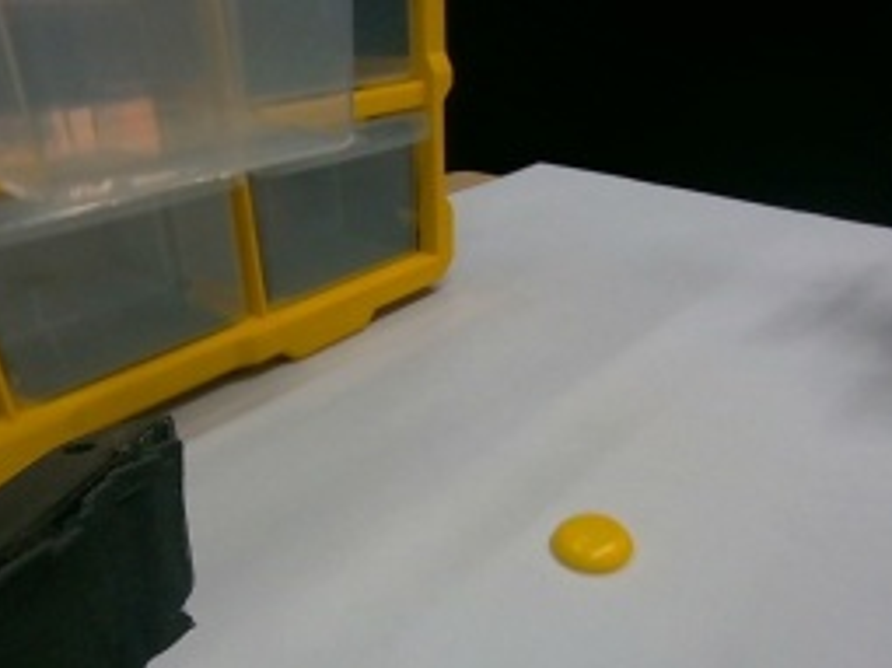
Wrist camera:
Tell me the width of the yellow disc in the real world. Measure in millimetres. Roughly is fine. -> About 28 mm across.
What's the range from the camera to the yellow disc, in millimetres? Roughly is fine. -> About 269 mm.
